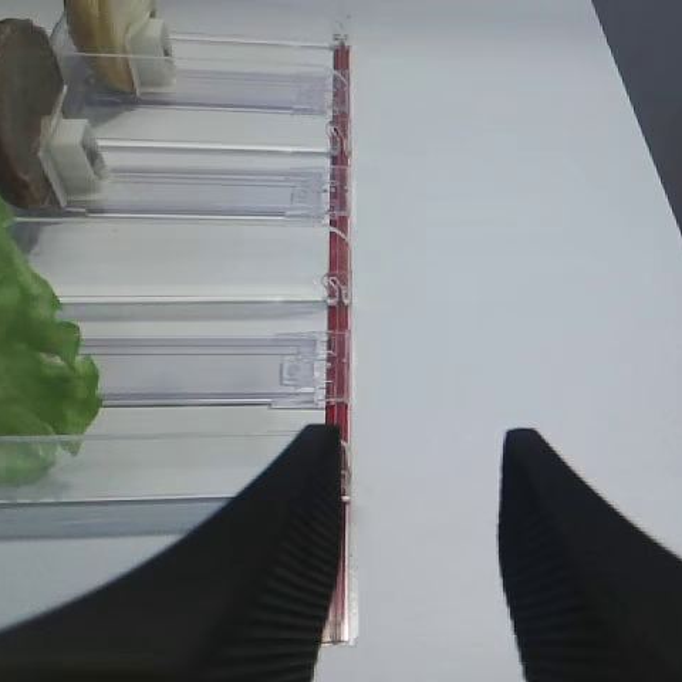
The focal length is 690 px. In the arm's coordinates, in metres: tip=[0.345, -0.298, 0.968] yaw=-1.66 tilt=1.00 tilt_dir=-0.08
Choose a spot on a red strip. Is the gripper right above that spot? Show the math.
Red strip: at (337, 213)
Going straight down, the gripper lands at: (431, 654)
Error right in the picture ~ -0.054 m
Error up in the picture ~ 0.228 m
Picture right, in the arm's axes = (cos(yaw), sin(yaw)) = (cos(-1.66), sin(-1.66)) = (-0.089, -0.996)
Picture up, in the arm's axes = (-sin(yaw), cos(yaw)) = (0.996, -0.089)
Move = error right * picture right + error up * picture up = -0.054 * (-0.089, -0.996) + 0.228 * (0.996, -0.089) = (0.232, 0.033) m
Target = tip + move = (0.345, -0.298) + (0.232, 0.033) = (0.577, -0.265) m
Length of the move = sqrt(0.232**2 + 0.033**2) = 0.234 m
Lined up (within 0.02 m)? 0.234 >= 0.02, so no
